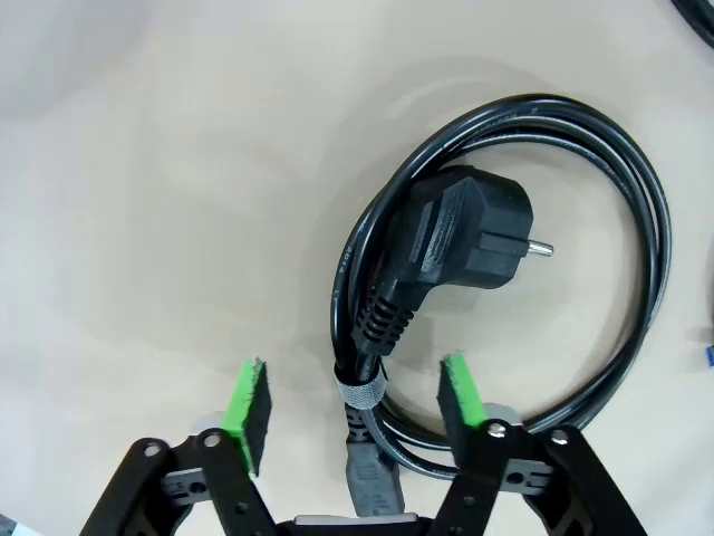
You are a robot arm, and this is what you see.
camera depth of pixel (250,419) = 11.5 cm
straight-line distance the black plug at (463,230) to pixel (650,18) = 14.3 cm
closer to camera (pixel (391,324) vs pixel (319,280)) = Pixel (391,324)
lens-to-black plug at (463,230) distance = 11.1 cm
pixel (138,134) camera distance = 12.6 cm
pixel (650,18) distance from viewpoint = 11.7 cm
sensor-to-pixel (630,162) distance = 12.9 cm
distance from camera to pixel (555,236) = 14.6 cm
